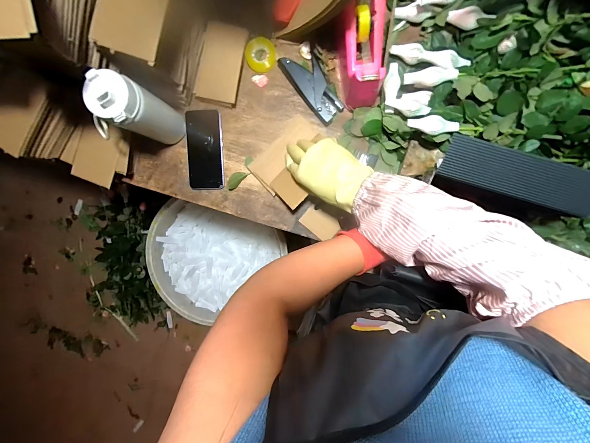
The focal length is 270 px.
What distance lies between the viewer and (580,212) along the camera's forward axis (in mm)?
345

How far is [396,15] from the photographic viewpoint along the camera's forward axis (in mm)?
508

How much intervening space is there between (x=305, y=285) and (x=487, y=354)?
0.182 metres

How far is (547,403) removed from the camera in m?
0.167

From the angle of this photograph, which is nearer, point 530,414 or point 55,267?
point 530,414

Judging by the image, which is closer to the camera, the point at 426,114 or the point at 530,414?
the point at 530,414

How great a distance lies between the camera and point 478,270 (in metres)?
0.271

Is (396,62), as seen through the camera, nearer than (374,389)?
No

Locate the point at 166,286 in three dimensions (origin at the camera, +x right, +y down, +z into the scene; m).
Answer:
(-0.515, 0.260, 1.075)

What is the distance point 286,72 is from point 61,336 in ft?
6.141

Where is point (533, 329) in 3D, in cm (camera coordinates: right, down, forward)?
(20.0, 9.0, 22.5)

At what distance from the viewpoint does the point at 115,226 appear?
4.046 feet

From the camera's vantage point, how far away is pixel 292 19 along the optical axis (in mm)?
487

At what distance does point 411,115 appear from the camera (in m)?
0.496

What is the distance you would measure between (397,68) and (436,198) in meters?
0.309

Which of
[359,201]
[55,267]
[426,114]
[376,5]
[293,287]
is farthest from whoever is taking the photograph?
[55,267]

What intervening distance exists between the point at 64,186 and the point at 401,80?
1.660m

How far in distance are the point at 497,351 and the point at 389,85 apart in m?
0.470

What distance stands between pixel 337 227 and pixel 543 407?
414mm

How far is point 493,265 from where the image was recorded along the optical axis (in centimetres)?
26.4

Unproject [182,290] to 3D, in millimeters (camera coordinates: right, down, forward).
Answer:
(-459, 283, 1097)

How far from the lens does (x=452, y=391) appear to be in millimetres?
191

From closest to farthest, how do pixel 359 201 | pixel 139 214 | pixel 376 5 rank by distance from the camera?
pixel 359 201
pixel 376 5
pixel 139 214
